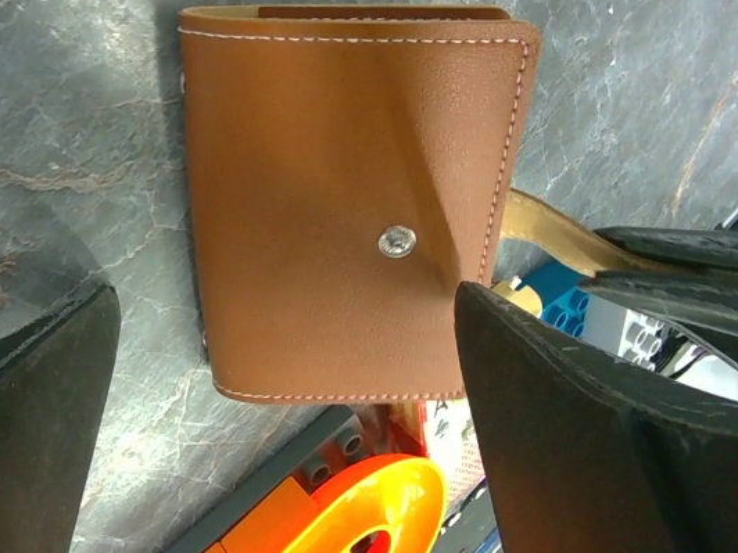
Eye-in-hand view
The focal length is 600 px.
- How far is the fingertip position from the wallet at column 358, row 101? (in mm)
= 51
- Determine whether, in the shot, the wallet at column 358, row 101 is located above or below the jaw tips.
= above
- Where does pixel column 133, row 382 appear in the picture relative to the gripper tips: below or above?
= below
